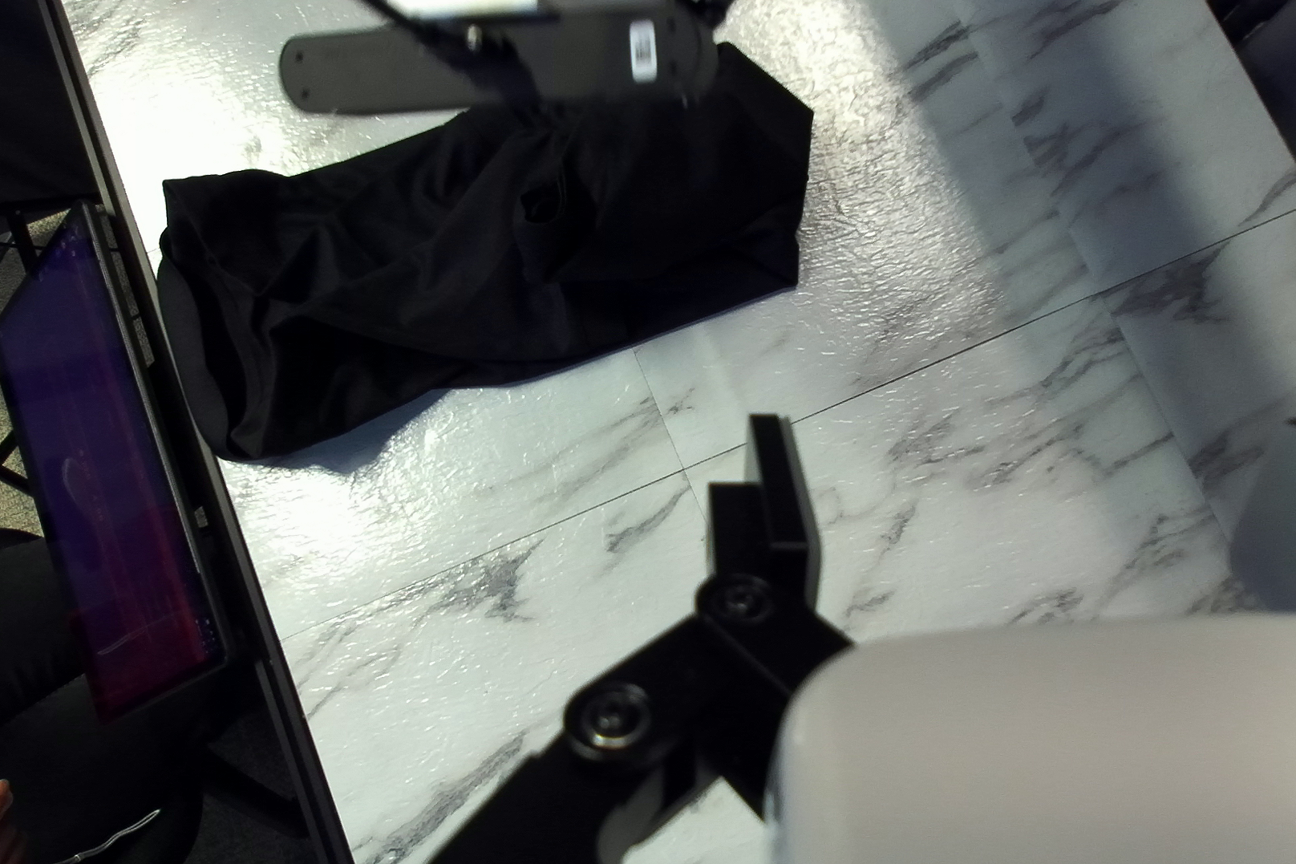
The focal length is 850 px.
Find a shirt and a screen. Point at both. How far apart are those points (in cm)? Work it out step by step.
Shirt: at (467, 256), depth ~ 57.7 cm
Screen: at (98, 464), depth ~ 61.7 cm
Gap in the image plane ~ 31.4 cm
Depth gap = 61.7 - 57.7 = 4.0 cm
Distance = sqrt(gap in the image plane**2 + depth gap**2) = sqrt(31.4**2 + 4.0**2) = 31.7 cm
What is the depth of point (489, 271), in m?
0.574
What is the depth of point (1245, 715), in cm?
7.0
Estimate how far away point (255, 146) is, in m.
0.632
